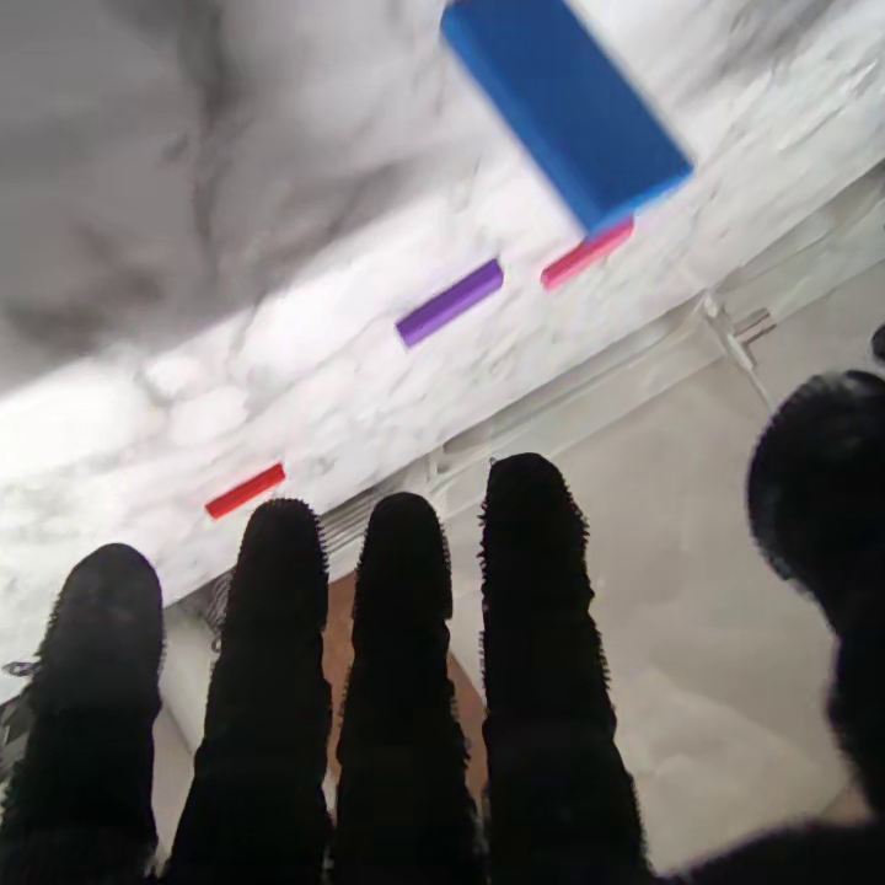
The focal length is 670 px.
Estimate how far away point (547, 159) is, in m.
0.102
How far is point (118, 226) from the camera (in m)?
0.109
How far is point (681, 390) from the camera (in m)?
0.828
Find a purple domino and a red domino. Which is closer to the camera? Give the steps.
Purple domino: at (443, 309), depth ≈ 24.0 cm
Red domino: at (574, 262), depth ≈ 29.4 cm
Depths: 24.0 < 29.4
Answer: purple domino
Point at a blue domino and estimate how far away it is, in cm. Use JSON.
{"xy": [612, 161], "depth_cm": 10.2}
